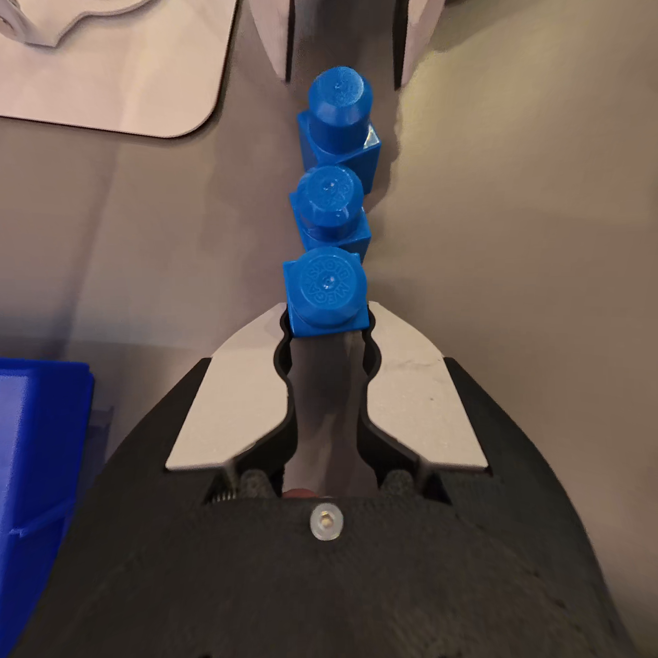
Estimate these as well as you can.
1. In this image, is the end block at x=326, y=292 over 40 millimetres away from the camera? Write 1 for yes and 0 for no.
1
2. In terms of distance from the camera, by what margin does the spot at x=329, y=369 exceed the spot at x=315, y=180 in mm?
50 millimetres
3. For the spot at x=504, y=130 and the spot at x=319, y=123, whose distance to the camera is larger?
the spot at x=504, y=130
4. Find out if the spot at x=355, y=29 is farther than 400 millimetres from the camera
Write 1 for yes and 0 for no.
0
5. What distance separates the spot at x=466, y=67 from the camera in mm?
175 millimetres
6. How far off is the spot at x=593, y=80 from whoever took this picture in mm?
174 millimetres
